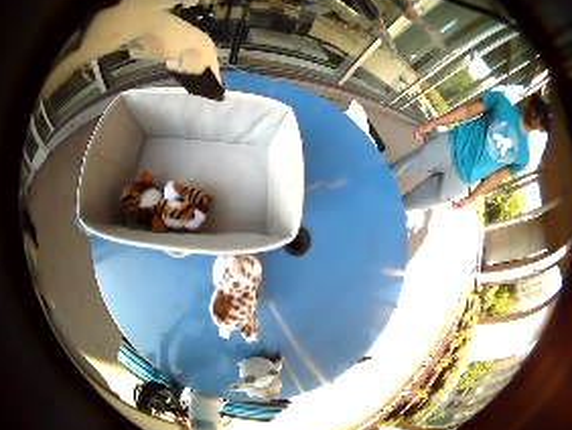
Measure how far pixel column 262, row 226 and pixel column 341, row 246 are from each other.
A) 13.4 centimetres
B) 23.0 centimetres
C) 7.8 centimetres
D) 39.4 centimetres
B
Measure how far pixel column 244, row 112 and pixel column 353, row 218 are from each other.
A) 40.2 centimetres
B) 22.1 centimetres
A
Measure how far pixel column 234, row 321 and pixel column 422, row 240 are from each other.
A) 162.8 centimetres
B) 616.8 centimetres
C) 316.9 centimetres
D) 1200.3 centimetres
C
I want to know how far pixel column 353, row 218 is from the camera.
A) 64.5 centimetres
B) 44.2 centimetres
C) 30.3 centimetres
B
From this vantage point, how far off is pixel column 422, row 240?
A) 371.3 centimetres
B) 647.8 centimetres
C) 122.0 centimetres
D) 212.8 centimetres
D
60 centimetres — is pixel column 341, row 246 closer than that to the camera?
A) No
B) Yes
B
